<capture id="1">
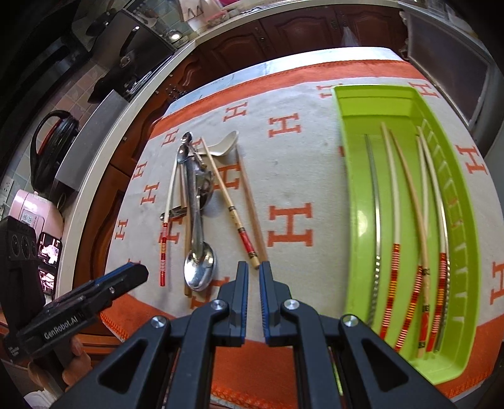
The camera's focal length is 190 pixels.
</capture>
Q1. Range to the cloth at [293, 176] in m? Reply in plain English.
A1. It's about 0.209 meters away.

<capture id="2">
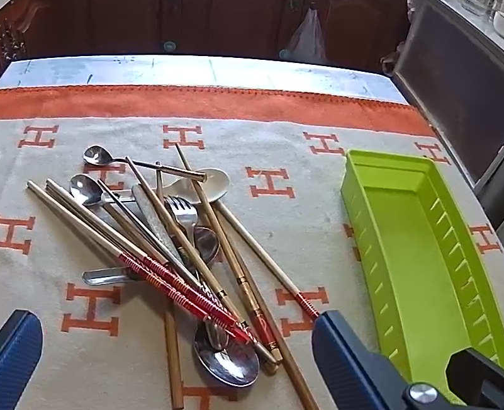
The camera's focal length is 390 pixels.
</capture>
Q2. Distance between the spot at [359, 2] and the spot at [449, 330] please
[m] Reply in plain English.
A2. Close to 1.058 meters.

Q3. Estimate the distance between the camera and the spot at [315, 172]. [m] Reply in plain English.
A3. About 0.434 meters.

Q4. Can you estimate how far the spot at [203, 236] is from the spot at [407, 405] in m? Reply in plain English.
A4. Roughly 0.265 meters.

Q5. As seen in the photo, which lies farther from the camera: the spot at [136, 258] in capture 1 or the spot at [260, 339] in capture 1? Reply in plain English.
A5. the spot at [136, 258] in capture 1

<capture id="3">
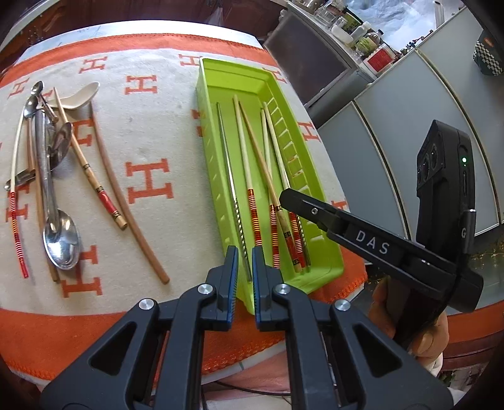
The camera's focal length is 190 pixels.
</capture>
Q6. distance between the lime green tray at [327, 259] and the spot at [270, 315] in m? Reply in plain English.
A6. My estimate is 0.157 meters.

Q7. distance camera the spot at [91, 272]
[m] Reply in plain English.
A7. About 0.121 meters from the camera.

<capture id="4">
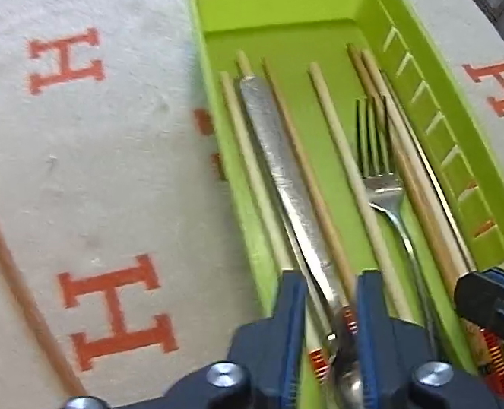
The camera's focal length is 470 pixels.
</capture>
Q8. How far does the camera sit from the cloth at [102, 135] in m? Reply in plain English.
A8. Somewhere near 0.232 meters.

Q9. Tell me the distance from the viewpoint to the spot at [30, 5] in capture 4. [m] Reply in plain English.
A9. That's 0.269 meters.

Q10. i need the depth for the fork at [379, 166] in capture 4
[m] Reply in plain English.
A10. Maybe 0.229 meters.

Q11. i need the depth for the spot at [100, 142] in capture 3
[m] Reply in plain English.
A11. About 0.157 meters.

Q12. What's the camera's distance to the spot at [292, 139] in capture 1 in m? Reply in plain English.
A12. About 0.230 meters.

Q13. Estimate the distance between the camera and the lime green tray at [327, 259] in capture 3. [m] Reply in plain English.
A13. Roughly 0.198 meters from the viewpoint.

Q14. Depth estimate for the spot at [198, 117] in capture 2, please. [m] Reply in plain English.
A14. Looks like 0.469 meters.

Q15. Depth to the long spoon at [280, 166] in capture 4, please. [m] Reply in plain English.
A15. Roughly 0.221 meters.

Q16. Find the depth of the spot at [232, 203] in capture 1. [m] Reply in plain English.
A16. About 0.232 meters from the camera.

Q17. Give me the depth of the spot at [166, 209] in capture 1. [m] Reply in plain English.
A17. It's 0.264 meters away.

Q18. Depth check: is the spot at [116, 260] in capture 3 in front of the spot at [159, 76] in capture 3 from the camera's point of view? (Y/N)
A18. Y.

